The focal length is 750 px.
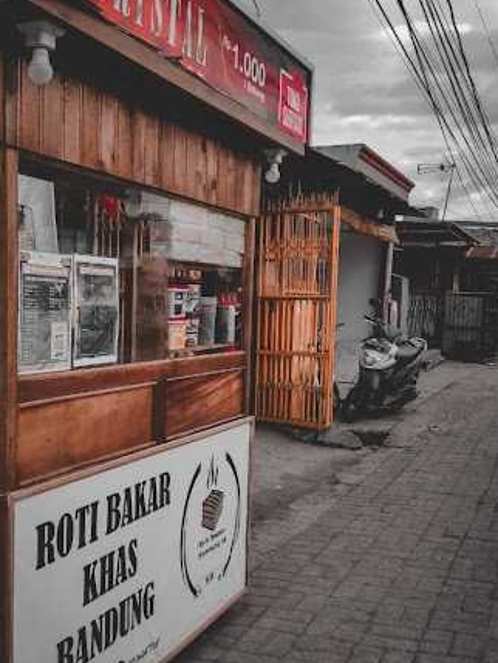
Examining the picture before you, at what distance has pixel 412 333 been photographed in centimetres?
2231

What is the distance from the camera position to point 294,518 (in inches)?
258

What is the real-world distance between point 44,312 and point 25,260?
0.80ft

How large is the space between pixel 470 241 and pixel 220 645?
1803 centimetres

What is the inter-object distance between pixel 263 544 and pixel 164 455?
98.9 inches

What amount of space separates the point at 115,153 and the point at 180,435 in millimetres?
1445

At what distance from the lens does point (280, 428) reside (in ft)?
32.0

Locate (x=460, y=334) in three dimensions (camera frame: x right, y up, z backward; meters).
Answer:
(5.77, -0.10, -21.20)

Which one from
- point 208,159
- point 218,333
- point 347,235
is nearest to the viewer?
point 208,159

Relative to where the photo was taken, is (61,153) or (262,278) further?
(262,278)

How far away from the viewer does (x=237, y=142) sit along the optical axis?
170 inches

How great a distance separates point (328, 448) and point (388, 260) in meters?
6.13

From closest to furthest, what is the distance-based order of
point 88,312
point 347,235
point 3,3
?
1. point 3,3
2. point 88,312
3. point 347,235

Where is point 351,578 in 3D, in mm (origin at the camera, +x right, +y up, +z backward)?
(698, -1686, -5142)

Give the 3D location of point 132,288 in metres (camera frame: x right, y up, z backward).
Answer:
(-0.62, 0.23, -4.00)

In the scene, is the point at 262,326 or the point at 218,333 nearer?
the point at 218,333

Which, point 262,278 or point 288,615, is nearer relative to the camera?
point 288,615

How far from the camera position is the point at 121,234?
13.0 feet

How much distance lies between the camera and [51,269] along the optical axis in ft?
10.2

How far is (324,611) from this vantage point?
15.0ft

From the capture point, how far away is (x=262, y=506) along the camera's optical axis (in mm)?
6819

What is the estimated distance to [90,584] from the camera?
303cm

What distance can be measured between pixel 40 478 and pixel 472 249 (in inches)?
850
